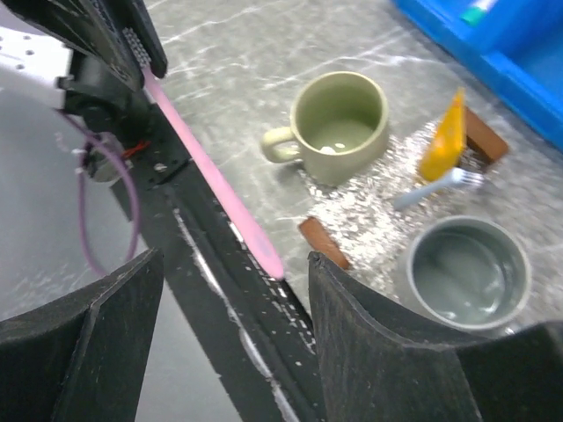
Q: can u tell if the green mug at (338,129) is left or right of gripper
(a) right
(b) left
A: (a)
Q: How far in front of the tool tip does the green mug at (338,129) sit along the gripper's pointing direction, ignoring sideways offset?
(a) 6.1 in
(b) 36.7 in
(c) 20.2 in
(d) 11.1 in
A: (d)
